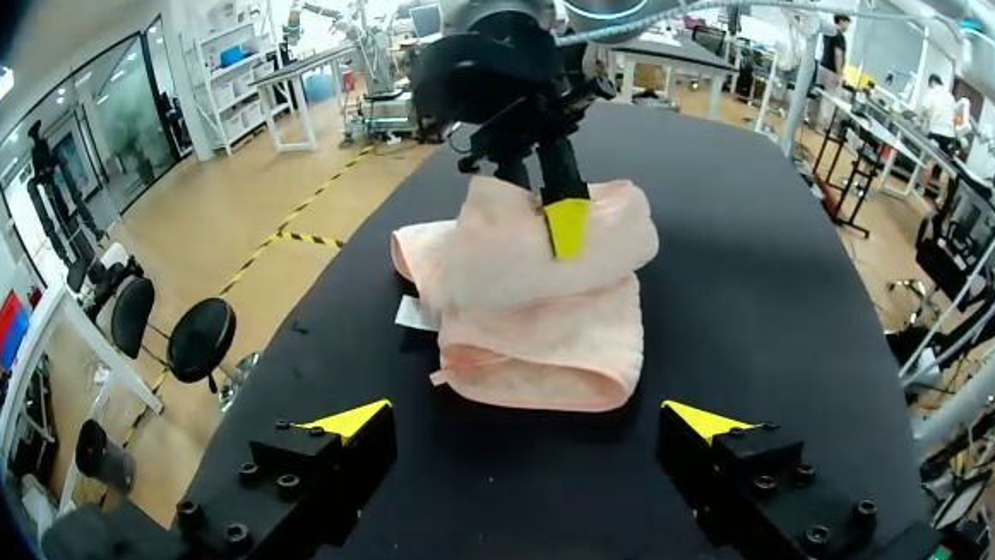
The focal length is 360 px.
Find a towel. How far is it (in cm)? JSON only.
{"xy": [538, 333], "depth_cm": 25.1}
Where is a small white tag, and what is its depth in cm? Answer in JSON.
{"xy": [413, 315], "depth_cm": 31.4}
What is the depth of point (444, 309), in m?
0.27
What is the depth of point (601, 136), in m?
0.62
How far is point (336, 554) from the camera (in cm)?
16.9
